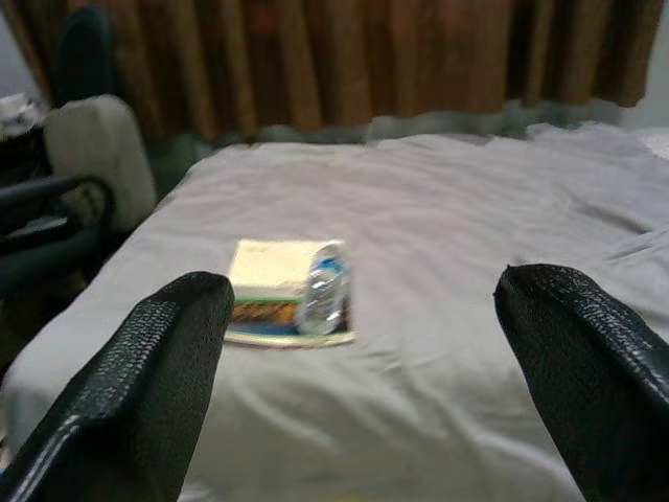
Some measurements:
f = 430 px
Is the bottle at x=323, y=297 farther from the camera than the spot at pixel x=557, y=379? (Y/N)
=> Y
Which of the spot at pixel x=303, y=65 or the spot at pixel x=111, y=96 is the shorter distance from the camera?
=> the spot at pixel x=111, y=96
Find which of the spot at pixel x=615, y=269 and the spot at pixel x=110, y=197 lies farther from the camera.
=> the spot at pixel x=110, y=197
Report the depth value at the spot at pixel x=286, y=309.
=> approx. 61.0 centimeters
Could you estimate how far the spot at pixel x=461, y=183 is from the camera?
=> approx. 99.8 centimeters
